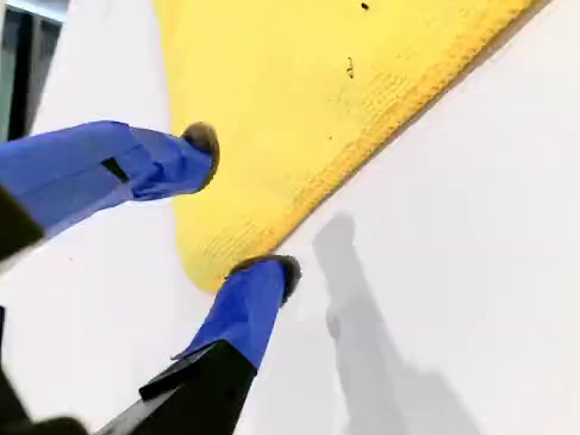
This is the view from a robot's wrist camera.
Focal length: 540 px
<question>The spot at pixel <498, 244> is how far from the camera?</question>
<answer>Estimated at 13 cm.</answer>
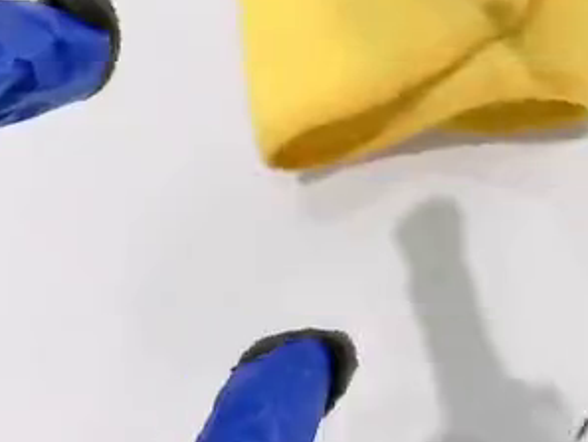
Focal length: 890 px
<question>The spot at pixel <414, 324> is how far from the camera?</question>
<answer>Estimated at 23 cm.</answer>
